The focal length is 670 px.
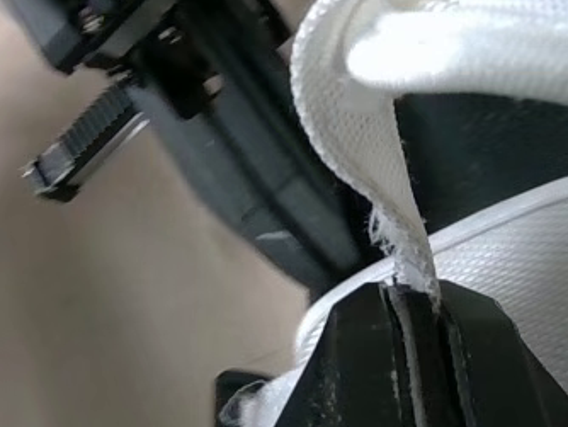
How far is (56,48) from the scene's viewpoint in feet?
0.476

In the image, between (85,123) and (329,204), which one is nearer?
(329,204)

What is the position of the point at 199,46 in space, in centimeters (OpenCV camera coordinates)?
(-1.8, -3.6, 14.8)

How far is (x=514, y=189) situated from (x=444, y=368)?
63 mm

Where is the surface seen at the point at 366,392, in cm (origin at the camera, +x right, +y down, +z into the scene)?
(0.8, 1.8, 6.5)

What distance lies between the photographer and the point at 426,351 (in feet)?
0.234

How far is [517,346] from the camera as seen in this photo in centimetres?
7.0

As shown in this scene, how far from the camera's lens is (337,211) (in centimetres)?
13.0

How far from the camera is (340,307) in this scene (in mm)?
78

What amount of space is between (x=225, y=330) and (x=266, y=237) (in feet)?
0.186

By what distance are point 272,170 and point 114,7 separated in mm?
46

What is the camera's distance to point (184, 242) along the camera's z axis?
0.670 feet

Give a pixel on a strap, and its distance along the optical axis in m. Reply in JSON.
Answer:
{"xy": [342, 142], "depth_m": 0.075}

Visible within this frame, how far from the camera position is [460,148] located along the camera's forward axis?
5.30 inches

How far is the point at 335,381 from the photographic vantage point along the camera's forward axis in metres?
0.066

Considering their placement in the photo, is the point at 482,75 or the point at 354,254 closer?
the point at 482,75

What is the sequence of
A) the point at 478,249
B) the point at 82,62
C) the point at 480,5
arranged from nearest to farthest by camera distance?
the point at 480,5, the point at 478,249, the point at 82,62

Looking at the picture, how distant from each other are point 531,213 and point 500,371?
0.044 m
